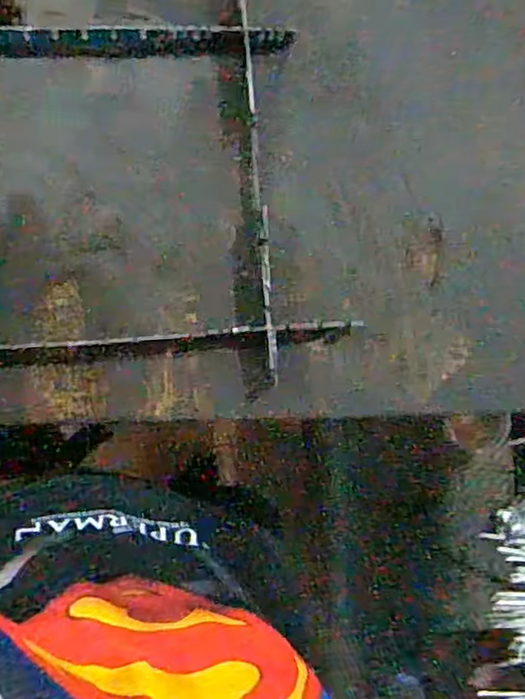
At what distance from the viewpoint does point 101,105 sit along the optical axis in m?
0.571

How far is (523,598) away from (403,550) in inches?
6.81

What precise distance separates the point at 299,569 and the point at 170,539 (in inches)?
25.76

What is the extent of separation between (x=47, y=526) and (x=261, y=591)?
727mm

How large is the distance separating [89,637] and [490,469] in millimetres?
576

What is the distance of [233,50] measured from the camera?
56.9 cm

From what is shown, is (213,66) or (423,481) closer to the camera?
(213,66)

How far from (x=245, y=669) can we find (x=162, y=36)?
0.520 metres

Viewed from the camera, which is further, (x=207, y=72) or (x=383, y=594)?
(x=383, y=594)

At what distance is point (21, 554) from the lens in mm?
356

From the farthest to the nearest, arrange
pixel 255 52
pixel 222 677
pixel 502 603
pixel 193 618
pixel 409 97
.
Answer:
pixel 502 603 > pixel 255 52 > pixel 409 97 > pixel 193 618 > pixel 222 677

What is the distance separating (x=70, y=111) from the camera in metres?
0.565

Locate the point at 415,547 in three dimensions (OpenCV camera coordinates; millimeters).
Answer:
(212, 274, 882)

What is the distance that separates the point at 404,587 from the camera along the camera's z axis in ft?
3.022

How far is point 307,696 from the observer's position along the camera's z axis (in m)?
0.278

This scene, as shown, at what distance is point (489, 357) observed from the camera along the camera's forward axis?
776mm

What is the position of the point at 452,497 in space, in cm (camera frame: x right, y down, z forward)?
(24.2, 19.0, 81.2)

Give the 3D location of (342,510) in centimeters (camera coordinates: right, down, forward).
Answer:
(12.0, 24.3, 95.8)

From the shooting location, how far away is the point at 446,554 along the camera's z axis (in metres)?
0.841

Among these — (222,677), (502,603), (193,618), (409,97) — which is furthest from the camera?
(502,603)

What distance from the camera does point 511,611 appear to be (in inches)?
30.97

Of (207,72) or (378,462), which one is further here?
(378,462)

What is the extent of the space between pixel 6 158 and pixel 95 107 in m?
0.093
